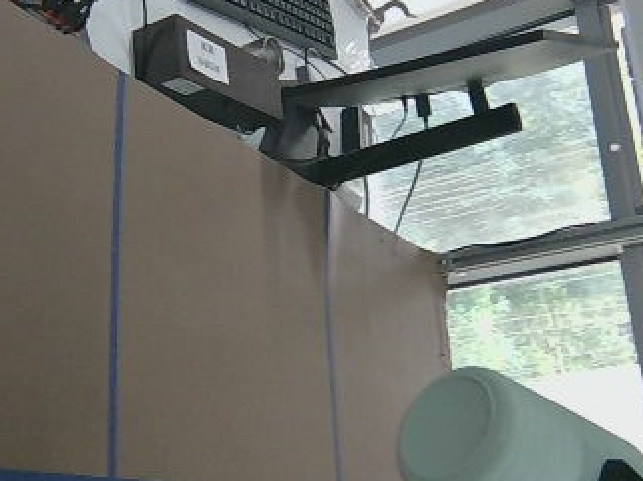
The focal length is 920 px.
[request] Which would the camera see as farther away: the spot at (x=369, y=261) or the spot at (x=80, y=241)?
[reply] the spot at (x=369, y=261)
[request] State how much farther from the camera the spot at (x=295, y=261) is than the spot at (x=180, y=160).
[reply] roughly 17.3cm
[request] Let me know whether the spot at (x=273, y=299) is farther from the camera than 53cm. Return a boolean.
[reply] true
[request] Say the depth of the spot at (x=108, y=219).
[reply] roughly 84.5cm
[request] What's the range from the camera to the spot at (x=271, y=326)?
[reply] roughly 105.9cm
